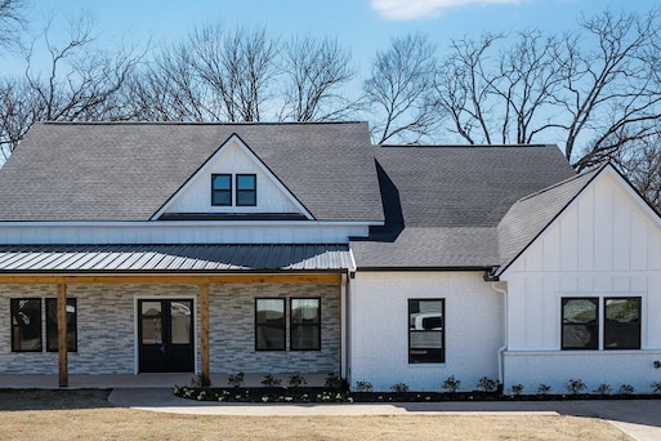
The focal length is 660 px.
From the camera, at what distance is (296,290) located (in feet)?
61.1

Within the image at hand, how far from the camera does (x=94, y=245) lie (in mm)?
18181

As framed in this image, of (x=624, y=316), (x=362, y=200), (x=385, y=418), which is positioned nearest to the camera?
(x=385, y=418)

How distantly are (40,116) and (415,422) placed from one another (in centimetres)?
2972

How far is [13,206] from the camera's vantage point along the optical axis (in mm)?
18556

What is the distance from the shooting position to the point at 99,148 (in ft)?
70.1

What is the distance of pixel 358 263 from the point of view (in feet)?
53.0

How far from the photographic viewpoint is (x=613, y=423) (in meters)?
13.1

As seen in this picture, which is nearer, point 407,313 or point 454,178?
point 407,313

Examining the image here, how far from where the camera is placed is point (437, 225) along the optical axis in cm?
1905

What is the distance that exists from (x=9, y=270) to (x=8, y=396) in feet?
9.82

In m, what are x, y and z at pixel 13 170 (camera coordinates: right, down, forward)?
(-9.79, -1.53, 20.02)

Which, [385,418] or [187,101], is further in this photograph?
[187,101]

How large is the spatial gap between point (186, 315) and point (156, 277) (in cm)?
253

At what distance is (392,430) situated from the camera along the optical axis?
40.1ft

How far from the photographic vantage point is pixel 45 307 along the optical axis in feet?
60.5

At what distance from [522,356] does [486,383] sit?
110cm

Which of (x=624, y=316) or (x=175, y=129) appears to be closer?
(x=624, y=316)

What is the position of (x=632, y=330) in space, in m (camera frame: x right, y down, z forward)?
(7.27, 2.66, 16.16)

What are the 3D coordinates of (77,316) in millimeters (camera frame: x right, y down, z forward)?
(-7109, 2703, 18346)

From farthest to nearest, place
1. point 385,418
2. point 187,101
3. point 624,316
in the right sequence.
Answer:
point 187,101, point 624,316, point 385,418

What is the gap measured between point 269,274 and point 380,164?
7596mm

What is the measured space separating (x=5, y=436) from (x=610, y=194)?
1385cm
